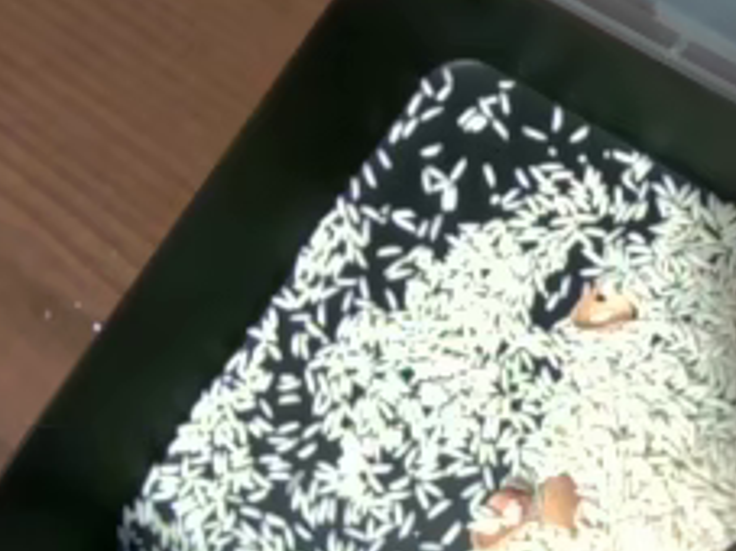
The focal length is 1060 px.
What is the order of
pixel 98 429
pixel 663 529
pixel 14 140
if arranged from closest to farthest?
pixel 663 529 < pixel 98 429 < pixel 14 140

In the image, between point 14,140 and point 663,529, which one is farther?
point 14,140

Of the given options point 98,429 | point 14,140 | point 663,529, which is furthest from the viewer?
point 14,140

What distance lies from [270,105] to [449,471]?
10.0 centimetres

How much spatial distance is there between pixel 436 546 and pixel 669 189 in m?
0.108

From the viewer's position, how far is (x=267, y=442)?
288 mm

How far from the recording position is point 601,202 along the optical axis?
0.270 metres

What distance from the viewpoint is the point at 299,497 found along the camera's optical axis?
0.921 feet

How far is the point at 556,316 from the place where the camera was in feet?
0.875

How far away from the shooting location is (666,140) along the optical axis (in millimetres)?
261

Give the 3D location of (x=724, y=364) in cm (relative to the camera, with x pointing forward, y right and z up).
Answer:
(24.8, 8.7, -2.2)

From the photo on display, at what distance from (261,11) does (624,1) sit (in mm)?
109

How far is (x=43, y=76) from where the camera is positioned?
13.57 inches

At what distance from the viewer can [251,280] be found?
0.289 meters

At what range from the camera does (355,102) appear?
286mm

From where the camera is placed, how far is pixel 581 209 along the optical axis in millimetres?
271

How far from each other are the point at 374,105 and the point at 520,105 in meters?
0.039

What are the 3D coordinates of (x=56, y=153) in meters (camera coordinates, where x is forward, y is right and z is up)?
(0.337, -0.088, 0.036)

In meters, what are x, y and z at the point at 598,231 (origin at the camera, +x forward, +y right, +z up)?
(0.268, 0.060, 0.011)

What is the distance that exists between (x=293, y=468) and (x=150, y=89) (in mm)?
122

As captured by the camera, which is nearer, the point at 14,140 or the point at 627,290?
the point at 627,290

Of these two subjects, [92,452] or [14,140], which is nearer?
[92,452]

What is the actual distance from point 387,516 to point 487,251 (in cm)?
7.2
